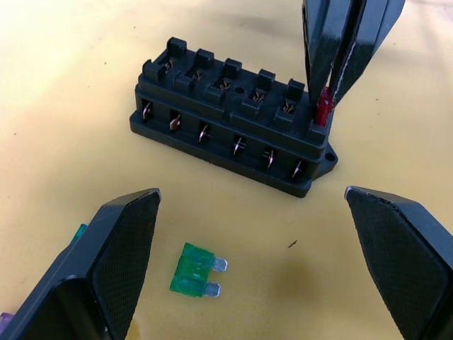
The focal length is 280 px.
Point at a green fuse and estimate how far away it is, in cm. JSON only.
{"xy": [195, 270], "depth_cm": 10.6}
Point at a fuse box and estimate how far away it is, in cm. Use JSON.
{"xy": [230, 131], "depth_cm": 13.0}
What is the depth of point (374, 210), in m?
0.084
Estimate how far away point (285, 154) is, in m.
0.125
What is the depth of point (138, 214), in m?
0.083
